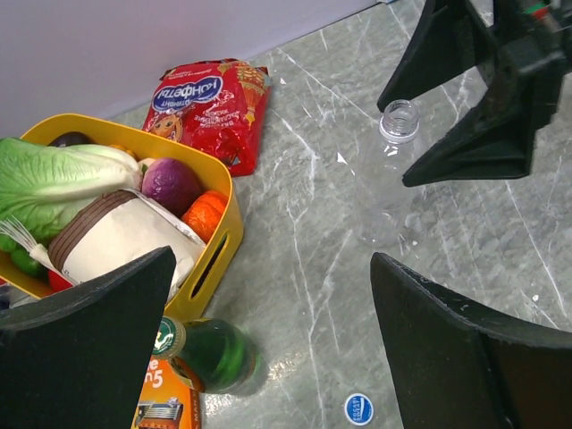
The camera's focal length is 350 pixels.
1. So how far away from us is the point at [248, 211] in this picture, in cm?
Around 49.4 cm
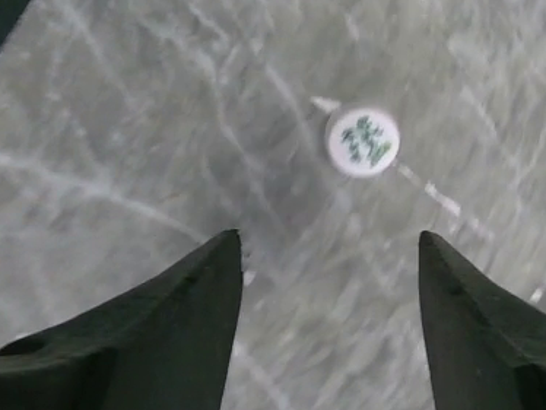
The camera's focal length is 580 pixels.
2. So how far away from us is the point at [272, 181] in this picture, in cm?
Around 24.8 cm
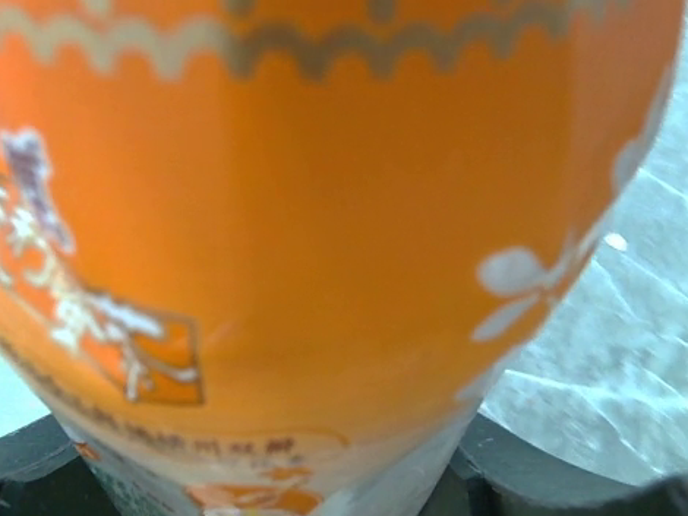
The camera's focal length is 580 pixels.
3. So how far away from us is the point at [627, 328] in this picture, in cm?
Around 29.1 cm
